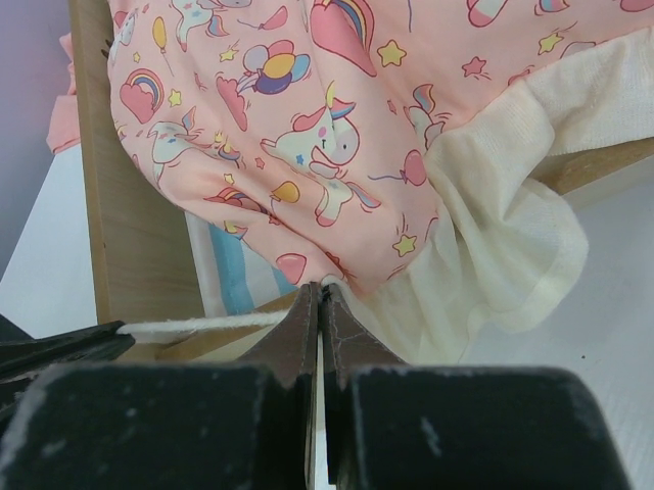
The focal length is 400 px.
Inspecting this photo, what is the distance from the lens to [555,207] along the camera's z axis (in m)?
0.164

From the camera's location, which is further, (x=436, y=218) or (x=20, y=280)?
(x=20, y=280)

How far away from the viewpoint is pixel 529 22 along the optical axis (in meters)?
0.151

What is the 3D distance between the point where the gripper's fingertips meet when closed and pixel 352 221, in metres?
0.032

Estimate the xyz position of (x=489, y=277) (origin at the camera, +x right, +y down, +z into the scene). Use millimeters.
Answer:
(74, 14, 179)

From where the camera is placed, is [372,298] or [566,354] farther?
[566,354]

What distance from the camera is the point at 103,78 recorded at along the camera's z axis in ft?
1.018

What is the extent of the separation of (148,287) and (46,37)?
52.1 centimetres

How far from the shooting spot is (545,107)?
0.164m

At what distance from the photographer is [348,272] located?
0.166 m

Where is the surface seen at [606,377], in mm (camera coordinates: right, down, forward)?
(173, 81, 244)

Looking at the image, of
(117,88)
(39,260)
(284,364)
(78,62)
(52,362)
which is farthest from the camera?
(39,260)

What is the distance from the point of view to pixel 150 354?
0.778 ft

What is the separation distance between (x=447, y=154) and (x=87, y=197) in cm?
22.7

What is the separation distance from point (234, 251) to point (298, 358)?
0.641ft

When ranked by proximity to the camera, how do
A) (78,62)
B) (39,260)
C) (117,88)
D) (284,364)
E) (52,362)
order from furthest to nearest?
(39,260) > (78,62) > (117,88) > (52,362) > (284,364)

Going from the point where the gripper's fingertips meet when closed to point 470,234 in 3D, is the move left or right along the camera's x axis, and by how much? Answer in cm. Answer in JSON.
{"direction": "right", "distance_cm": 6.5}

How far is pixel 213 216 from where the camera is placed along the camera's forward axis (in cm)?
18.3

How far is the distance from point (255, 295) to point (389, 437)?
22.3 cm

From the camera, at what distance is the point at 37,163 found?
0.592 metres

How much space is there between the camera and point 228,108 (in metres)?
0.195

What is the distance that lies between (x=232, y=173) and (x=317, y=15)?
75 millimetres

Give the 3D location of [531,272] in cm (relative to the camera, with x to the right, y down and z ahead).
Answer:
(8.9, 1.1, 17.2)

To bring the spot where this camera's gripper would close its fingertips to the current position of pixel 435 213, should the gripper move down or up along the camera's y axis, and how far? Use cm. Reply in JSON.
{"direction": "up", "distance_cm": 3.1}

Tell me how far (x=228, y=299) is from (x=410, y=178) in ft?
0.480

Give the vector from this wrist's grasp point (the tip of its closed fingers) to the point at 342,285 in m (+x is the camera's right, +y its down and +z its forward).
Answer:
(0.008, -0.002, 0.004)

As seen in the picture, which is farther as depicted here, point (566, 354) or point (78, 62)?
point (78, 62)
